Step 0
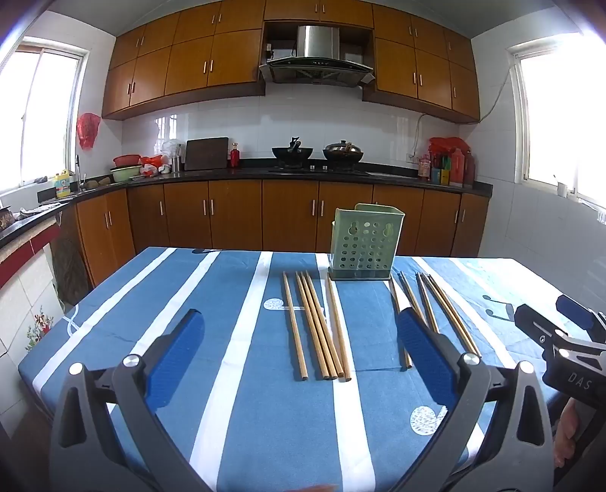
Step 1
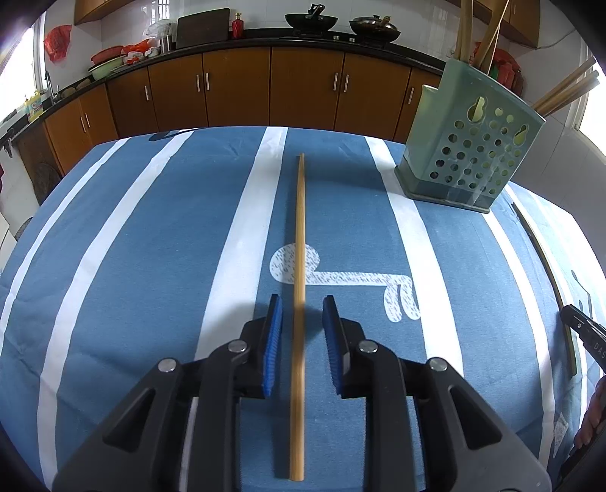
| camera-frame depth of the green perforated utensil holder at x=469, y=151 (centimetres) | 16 |
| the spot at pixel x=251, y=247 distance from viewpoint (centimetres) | 16 |
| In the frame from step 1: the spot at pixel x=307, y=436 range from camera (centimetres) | 9 |
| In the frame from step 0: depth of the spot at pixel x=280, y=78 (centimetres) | 160 |
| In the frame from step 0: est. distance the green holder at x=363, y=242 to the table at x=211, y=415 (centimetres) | 37 |
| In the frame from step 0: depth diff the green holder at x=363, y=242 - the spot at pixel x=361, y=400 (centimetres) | 22 |
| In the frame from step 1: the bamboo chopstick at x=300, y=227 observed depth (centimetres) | 17 |
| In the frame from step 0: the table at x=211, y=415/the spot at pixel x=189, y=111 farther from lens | spot at pixel x=189, y=111 |
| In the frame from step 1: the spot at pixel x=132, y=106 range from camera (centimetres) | 101 |
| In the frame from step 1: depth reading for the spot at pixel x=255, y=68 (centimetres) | 95 |
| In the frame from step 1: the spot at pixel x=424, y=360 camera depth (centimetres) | 11 |
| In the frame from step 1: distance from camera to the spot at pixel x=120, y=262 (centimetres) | 14 |
